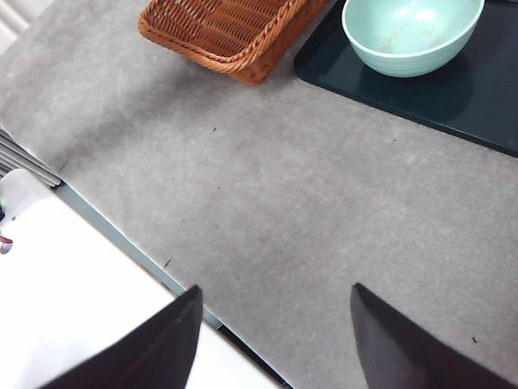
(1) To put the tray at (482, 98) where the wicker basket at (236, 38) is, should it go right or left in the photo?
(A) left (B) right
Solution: A
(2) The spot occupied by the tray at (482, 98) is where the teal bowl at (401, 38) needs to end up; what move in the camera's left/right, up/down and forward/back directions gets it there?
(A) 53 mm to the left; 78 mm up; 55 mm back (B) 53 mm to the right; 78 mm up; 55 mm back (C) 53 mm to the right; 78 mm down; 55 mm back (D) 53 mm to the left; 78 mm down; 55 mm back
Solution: C
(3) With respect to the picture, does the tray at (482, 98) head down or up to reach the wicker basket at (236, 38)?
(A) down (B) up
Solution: B
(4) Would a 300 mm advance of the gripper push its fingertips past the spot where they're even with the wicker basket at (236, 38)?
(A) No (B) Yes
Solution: A
